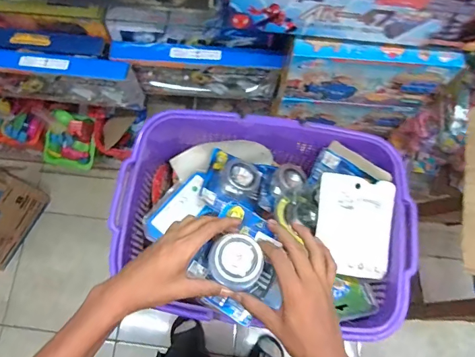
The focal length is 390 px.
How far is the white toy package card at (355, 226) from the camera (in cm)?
55.7
